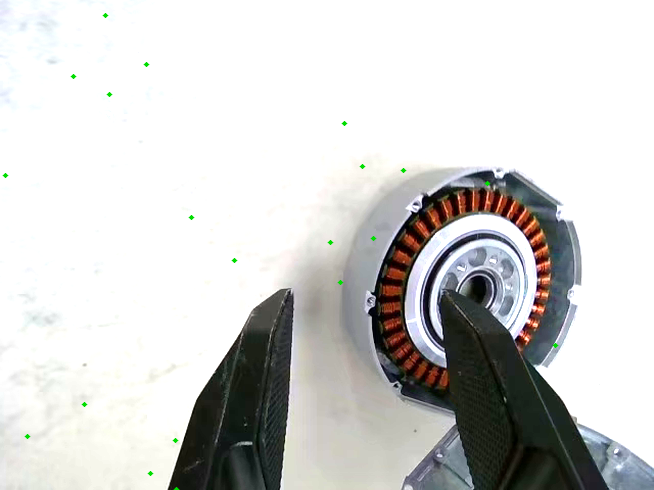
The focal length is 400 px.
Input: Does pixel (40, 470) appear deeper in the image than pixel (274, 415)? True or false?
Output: true
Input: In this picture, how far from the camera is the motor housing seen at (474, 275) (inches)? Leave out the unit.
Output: 5.4
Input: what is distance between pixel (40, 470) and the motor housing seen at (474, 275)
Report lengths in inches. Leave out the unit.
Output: 5.7
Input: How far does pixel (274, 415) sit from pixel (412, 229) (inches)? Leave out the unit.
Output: 3.0
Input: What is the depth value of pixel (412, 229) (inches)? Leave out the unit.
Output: 5.0
